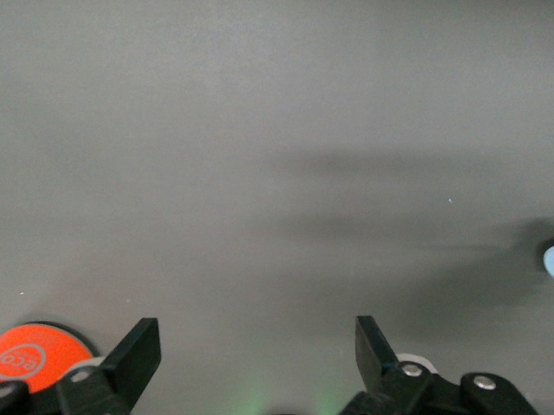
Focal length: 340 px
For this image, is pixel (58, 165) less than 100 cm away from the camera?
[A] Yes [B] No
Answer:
A
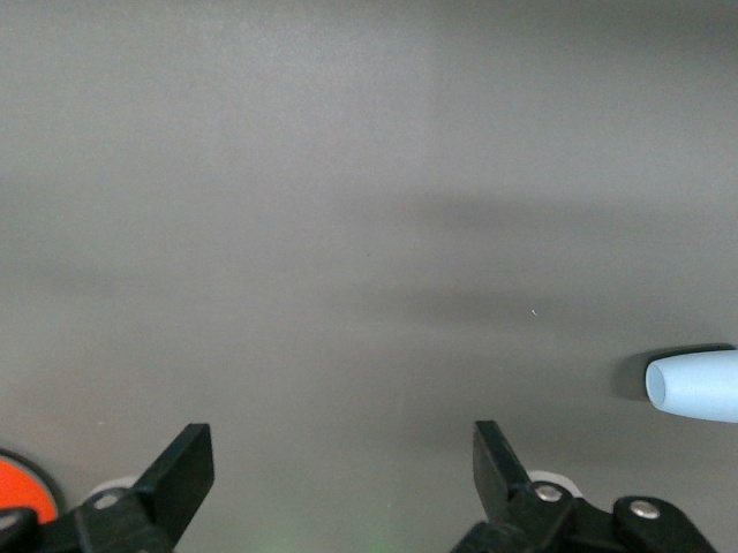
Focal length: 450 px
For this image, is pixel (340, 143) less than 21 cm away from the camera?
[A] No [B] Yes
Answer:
A
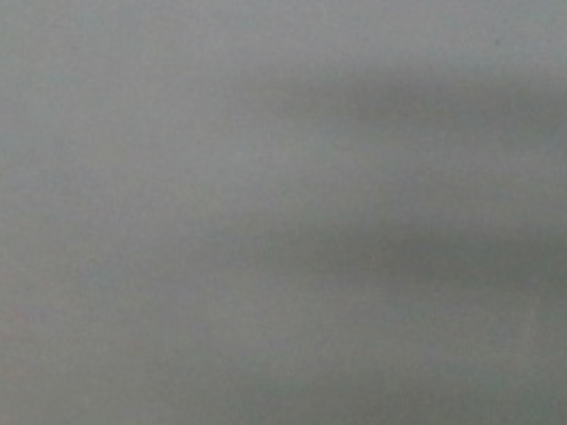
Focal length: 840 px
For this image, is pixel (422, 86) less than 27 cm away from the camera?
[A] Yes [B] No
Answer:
B
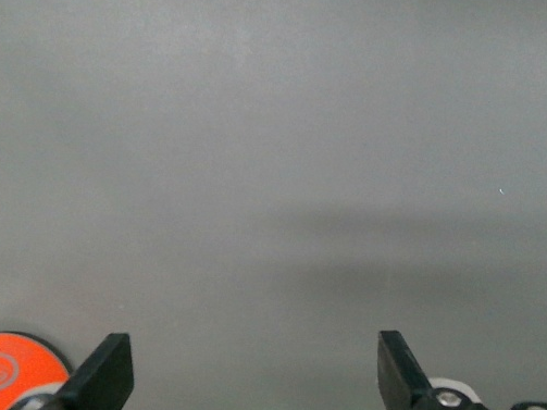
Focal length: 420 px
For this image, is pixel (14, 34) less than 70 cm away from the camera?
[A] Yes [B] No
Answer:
A
